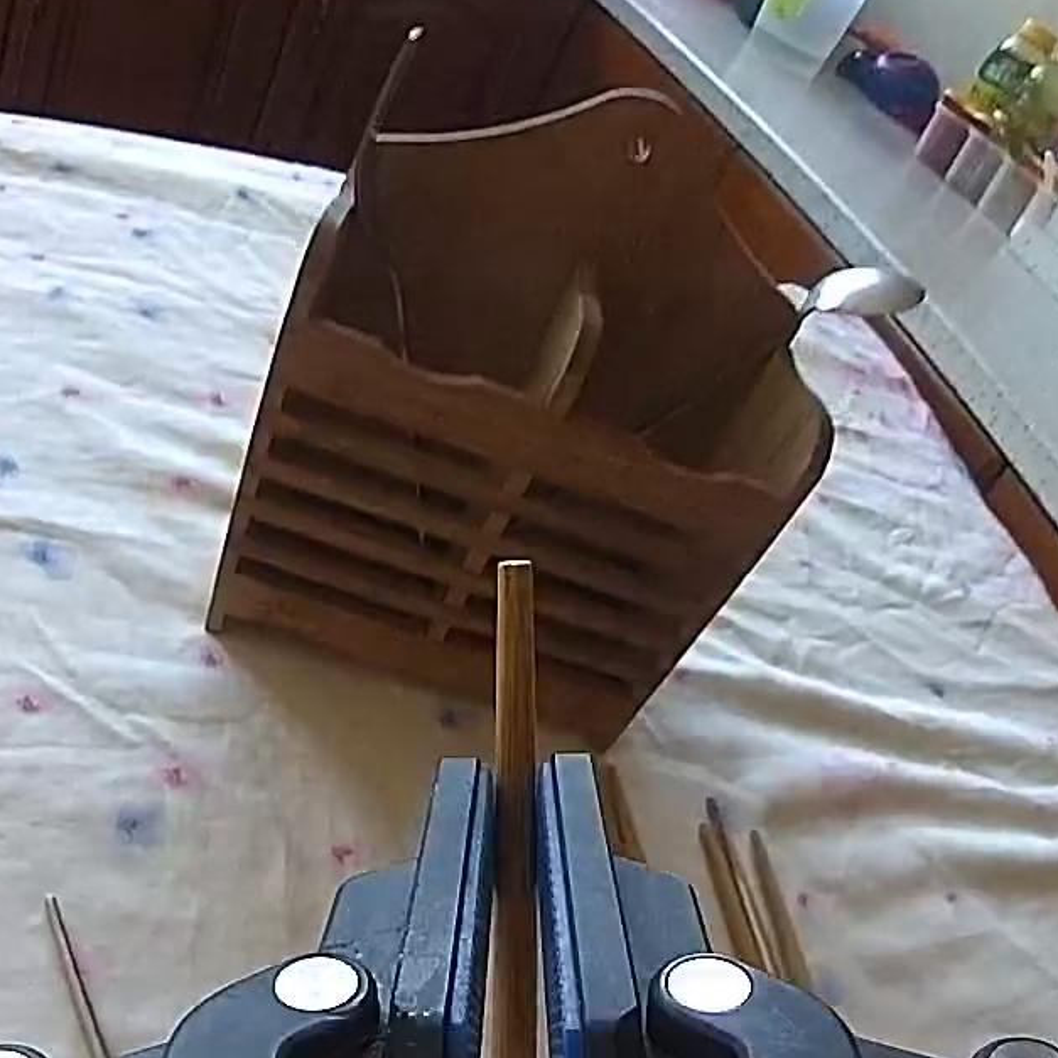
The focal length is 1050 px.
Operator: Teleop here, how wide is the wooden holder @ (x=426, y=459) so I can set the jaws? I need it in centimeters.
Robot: 14.5 centimetres
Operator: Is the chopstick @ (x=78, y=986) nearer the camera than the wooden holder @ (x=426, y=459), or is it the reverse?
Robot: the chopstick
